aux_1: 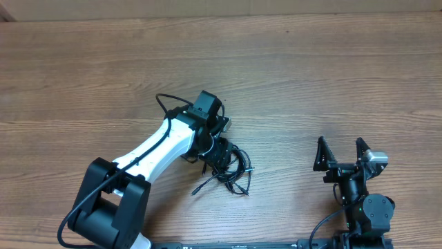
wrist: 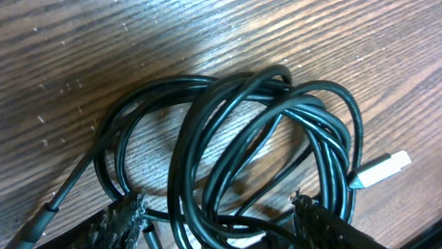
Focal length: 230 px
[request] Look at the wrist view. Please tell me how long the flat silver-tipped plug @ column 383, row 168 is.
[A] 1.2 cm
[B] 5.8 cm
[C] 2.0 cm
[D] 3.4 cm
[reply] [D] 3.4 cm
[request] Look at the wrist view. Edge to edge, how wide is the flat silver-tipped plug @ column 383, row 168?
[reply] 1.1 cm
